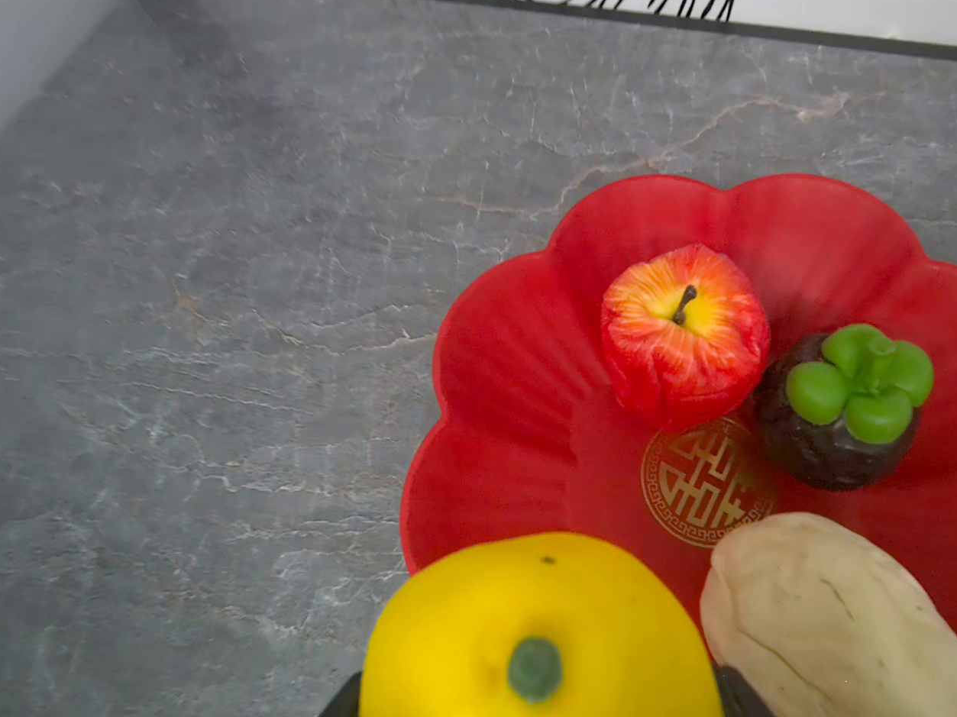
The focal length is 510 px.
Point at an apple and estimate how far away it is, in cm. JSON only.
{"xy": [686, 335], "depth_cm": 19.4}
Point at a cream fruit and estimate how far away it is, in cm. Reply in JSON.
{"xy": [848, 654], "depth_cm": 14.7}
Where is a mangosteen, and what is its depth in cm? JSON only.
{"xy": [845, 415], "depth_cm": 18.7}
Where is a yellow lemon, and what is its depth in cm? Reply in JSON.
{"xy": [539, 621], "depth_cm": 6.9}
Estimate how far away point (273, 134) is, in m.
0.372
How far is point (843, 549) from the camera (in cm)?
16.2
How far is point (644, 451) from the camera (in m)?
0.245
